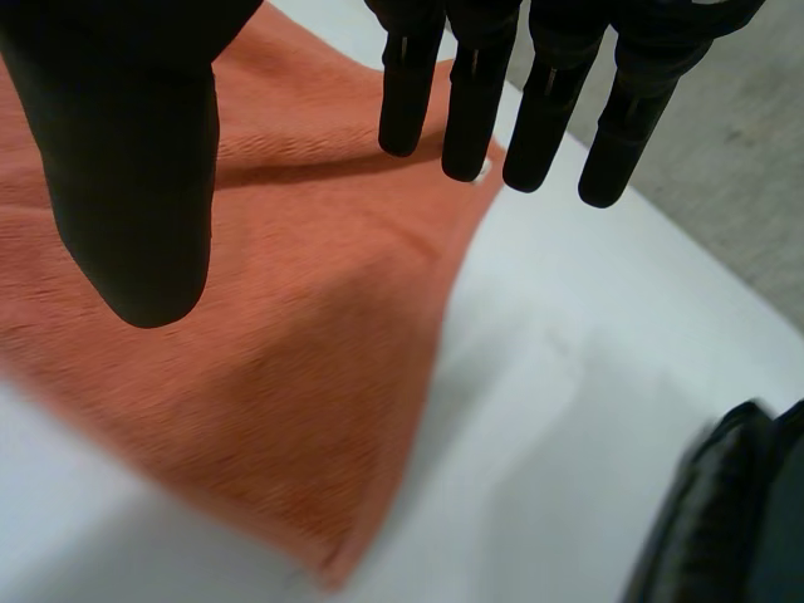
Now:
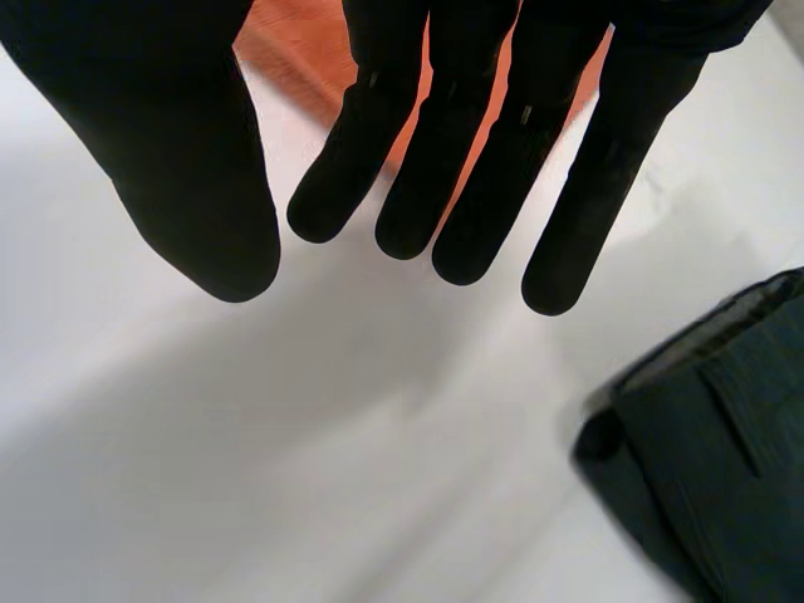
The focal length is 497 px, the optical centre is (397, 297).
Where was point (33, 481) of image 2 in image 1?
out of view
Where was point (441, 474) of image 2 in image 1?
out of view
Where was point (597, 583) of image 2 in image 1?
out of view
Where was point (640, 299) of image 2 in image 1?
[591, 505]
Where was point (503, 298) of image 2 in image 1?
[411, 585]
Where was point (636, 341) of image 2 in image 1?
[607, 573]
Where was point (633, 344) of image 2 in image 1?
[606, 581]
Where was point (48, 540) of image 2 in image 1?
out of view
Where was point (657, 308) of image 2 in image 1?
[615, 509]
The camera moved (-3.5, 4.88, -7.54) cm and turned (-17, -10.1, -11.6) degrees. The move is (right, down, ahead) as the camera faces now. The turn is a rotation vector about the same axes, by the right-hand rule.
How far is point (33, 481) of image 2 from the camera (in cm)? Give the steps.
In image 1: out of view, so can't triangulate
Estimated depth ≈ 16.9 cm
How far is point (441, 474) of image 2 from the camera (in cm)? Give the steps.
In image 1: out of view, so can't triangulate
Estimated depth ≈ 22.6 cm
